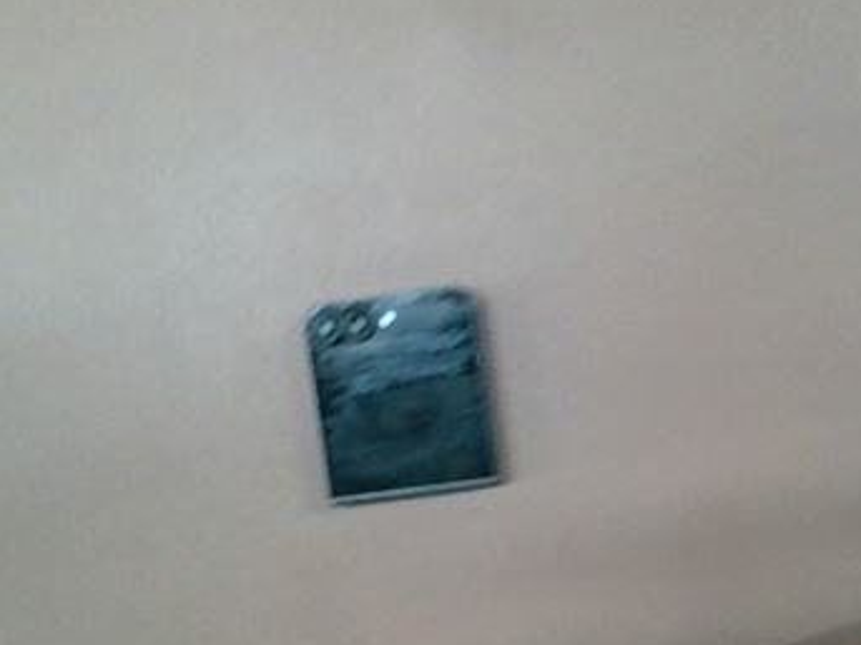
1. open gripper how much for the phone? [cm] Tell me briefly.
Approximately 6.9 cm.
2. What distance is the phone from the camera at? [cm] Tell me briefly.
I'd estimate 40.2 cm.
